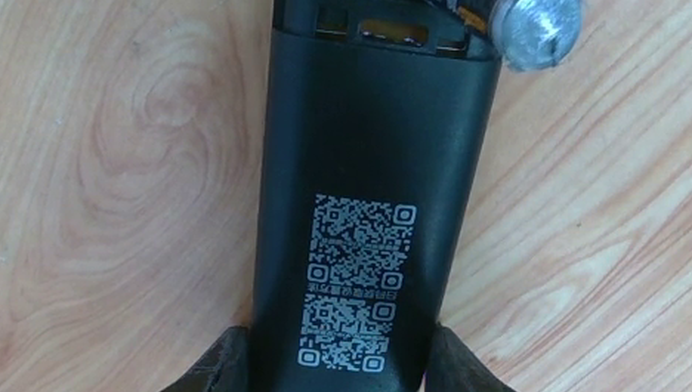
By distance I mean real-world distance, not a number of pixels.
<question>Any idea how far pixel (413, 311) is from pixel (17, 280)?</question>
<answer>3.5in</answer>
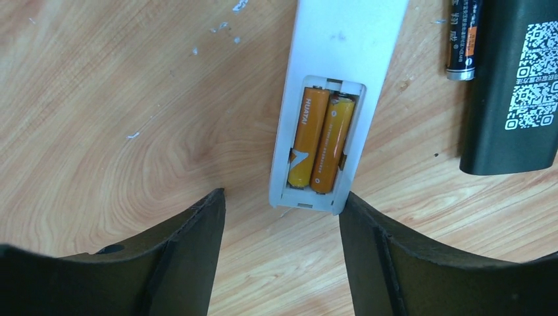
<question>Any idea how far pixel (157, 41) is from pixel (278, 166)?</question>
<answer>2.8in</answer>
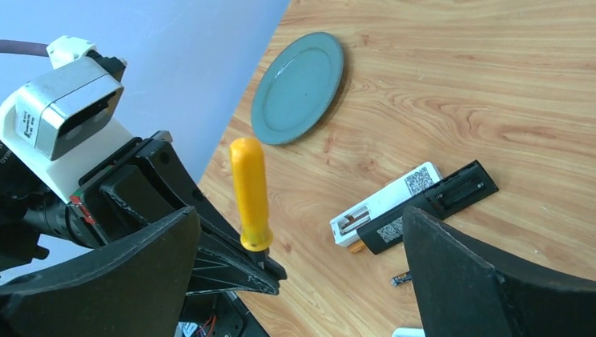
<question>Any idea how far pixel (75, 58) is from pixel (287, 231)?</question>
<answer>15.2in</answer>
